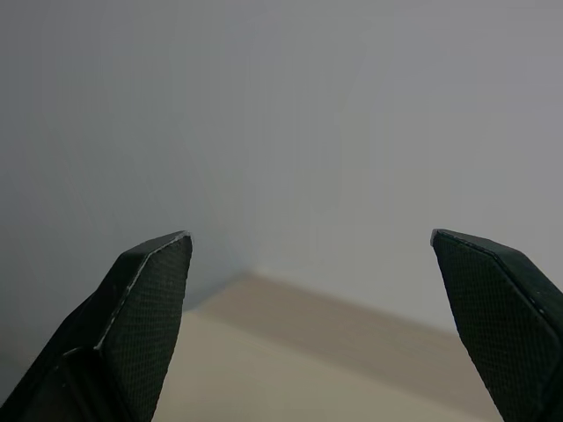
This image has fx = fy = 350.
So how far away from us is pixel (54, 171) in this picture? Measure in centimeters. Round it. Roughly 82 cm.
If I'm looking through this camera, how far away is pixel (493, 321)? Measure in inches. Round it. Estimated at 3 in.
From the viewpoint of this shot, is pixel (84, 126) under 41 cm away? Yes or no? No
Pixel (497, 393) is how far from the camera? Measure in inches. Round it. About 3 in from the camera.
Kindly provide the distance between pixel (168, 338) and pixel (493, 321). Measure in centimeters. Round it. Approximately 7 cm.
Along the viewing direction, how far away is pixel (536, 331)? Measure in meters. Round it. I'd say 0.06 m.
